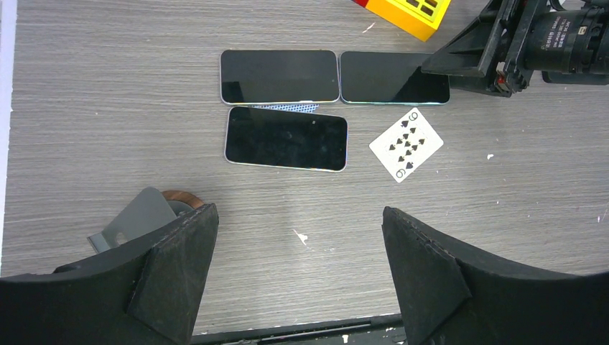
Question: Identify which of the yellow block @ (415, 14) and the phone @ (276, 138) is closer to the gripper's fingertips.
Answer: The phone

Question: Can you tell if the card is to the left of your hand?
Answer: No

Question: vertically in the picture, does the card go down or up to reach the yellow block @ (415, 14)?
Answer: Up

